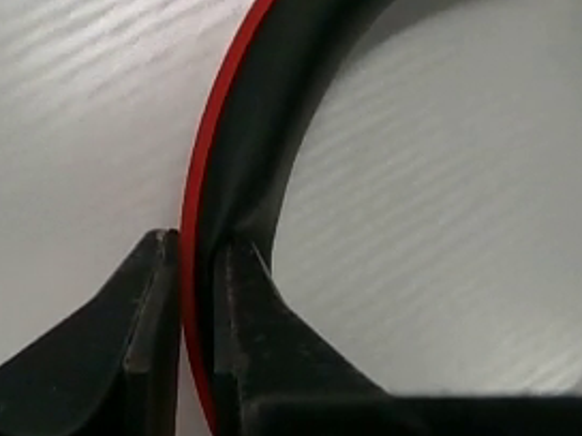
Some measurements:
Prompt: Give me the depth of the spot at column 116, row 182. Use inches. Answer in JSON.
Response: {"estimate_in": 6.5}

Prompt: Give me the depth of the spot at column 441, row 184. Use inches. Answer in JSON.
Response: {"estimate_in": 6.9}

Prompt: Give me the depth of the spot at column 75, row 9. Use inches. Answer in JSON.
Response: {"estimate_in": 6.4}

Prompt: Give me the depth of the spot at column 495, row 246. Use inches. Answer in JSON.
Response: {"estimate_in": 7.0}

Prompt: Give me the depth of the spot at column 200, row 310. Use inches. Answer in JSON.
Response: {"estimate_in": 5.3}

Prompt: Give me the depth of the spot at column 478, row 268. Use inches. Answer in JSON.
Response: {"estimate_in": 7.0}

